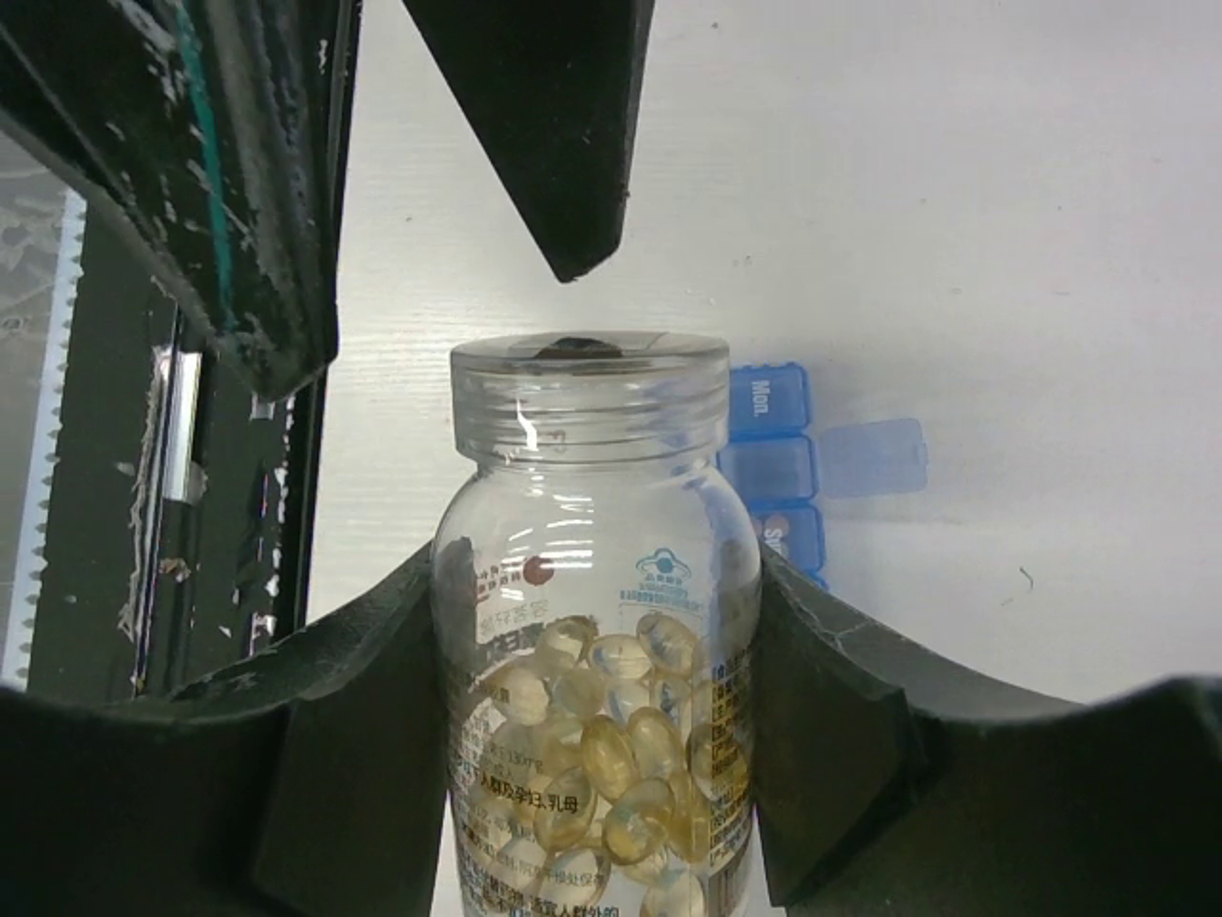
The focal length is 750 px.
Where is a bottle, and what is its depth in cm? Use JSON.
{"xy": [596, 553], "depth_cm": 9.3}
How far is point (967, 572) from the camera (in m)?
0.30
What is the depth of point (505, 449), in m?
0.09
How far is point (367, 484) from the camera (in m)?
0.33
